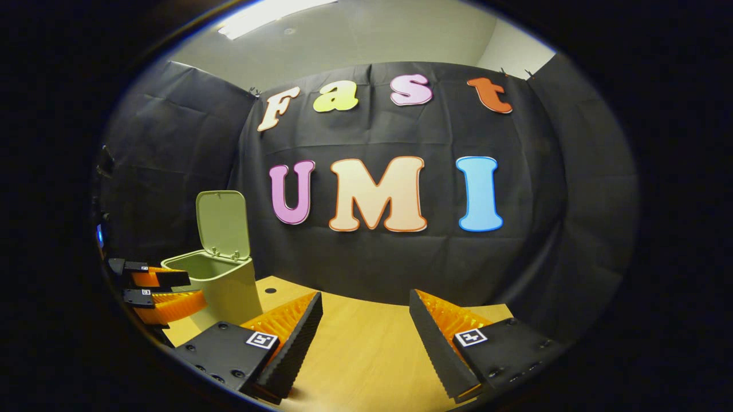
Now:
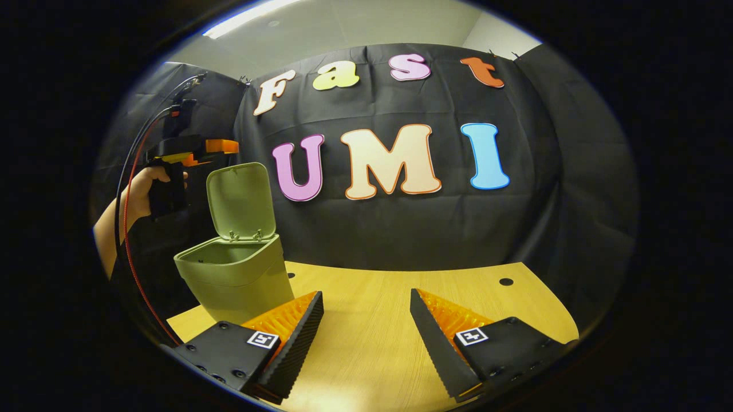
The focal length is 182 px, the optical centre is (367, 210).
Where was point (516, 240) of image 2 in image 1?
[501, 286]
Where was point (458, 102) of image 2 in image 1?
[457, 131]
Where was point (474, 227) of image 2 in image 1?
[457, 270]
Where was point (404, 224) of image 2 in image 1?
[383, 260]
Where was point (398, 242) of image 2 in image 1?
[375, 276]
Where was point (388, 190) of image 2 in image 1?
[371, 225]
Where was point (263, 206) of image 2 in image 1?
[240, 231]
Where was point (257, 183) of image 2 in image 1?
[237, 210]
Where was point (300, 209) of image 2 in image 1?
[289, 232]
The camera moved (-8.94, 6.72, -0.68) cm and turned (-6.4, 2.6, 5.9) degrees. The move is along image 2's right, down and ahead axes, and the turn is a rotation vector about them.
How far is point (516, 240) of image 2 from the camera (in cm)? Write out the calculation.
In image 1: (501, 286)
Lens distortion: too large to triangulate
Depth: about 54.7 cm
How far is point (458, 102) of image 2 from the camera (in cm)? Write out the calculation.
In image 1: (457, 131)
Lens distortion: too large to triangulate
Depth: about 54.7 cm
